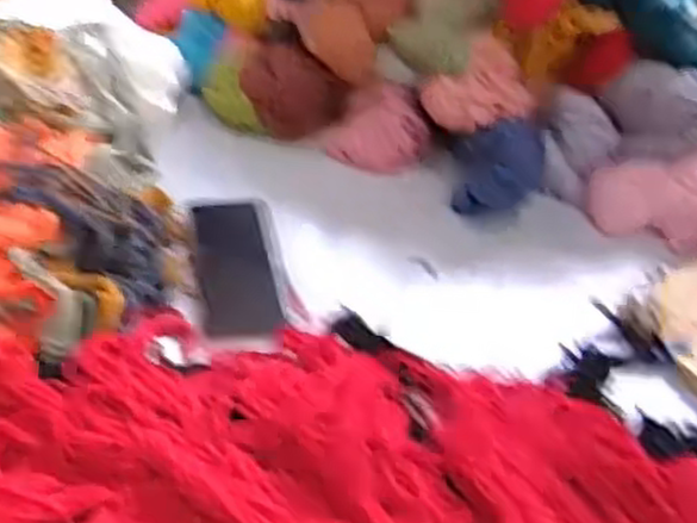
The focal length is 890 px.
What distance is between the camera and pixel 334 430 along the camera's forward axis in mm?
622

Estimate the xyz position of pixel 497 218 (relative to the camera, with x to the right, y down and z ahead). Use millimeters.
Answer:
(145, -42, 873)

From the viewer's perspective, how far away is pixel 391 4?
0.92 metres

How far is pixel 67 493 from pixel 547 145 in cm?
60.6

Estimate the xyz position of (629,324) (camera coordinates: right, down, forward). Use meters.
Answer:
(0.252, 0.057, 0.801)

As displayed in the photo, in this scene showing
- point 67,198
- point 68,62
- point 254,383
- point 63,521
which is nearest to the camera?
point 63,521

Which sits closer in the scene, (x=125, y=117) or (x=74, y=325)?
(x=74, y=325)

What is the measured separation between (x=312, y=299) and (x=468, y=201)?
207 millimetres

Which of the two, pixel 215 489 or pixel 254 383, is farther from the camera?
pixel 254 383

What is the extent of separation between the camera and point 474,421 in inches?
26.64

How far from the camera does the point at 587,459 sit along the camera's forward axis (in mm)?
660

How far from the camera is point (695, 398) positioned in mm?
757

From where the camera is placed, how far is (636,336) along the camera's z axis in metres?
0.79

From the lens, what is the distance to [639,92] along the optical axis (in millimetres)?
909

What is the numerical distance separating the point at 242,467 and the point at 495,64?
1.674 feet

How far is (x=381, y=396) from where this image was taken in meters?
0.64

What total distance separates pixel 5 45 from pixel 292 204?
30.2cm

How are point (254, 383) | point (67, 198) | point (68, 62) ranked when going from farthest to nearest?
point (68, 62) → point (67, 198) → point (254, 383)

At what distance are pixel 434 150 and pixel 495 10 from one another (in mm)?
150

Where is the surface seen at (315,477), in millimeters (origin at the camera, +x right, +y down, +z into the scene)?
(-23, 146, 598)

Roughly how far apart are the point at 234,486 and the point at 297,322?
0.655ft

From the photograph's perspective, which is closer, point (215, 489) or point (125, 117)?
point (215, 489)

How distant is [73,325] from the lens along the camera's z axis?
670mm
